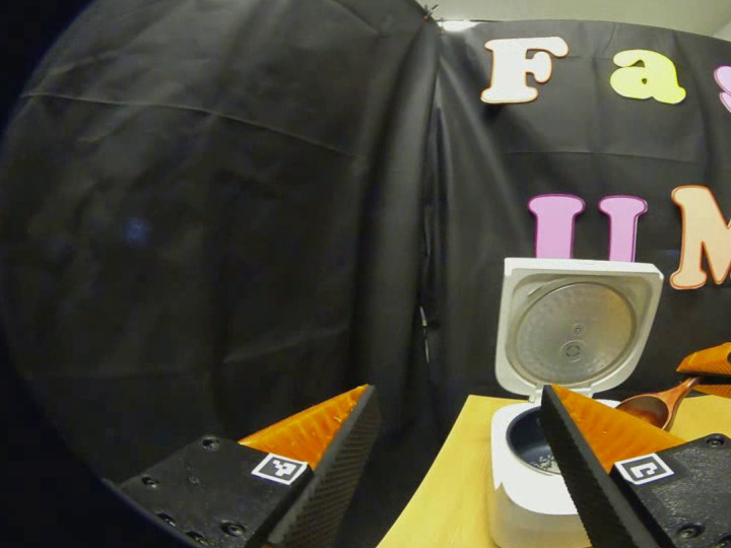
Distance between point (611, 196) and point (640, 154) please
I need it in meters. 0.155 meters.
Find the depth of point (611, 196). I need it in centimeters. 59.7 centimeters.
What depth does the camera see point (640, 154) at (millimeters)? 531 millimeters.
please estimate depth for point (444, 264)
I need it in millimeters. 807 millimeters.
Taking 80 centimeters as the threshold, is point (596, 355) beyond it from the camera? No.
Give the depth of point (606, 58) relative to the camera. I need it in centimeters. 53.0 centimeters.
